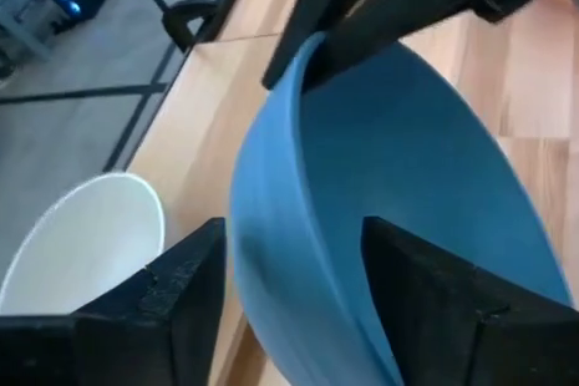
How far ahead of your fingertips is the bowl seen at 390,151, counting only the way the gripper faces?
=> Around 7.5 centimeters.
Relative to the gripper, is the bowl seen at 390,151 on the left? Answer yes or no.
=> No.
